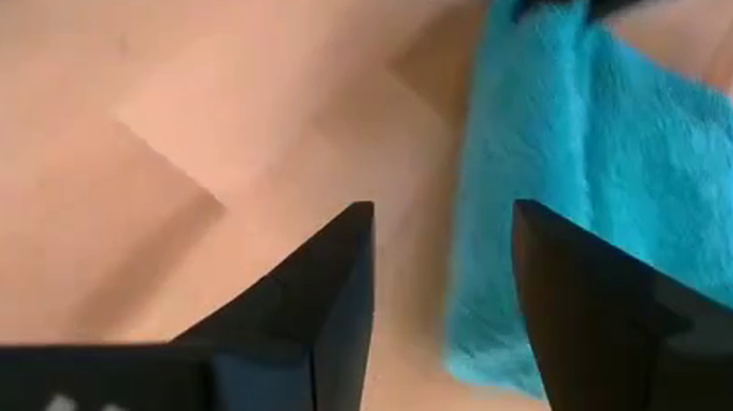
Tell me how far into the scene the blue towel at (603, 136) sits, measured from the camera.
21.4 centimetres
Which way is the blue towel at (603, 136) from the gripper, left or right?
right
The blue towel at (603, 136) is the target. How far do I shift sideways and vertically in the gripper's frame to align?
6.9 centimetres right / 2.2 centimetres down
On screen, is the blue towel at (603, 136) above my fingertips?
yes
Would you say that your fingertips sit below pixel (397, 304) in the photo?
no
